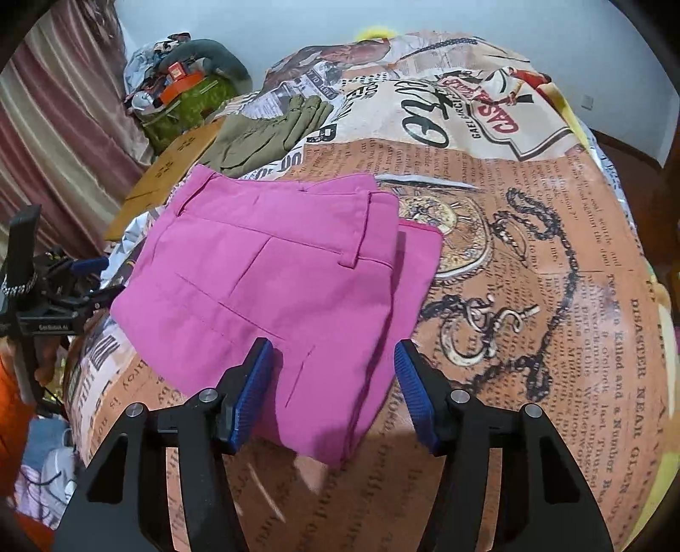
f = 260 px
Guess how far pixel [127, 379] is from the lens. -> about 5 inches
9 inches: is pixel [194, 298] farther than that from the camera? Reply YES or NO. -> NO
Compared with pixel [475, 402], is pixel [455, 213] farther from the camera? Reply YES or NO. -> YES
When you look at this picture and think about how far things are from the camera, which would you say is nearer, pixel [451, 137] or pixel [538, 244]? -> pixel [538, 244]
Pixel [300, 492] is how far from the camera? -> about 3 inches
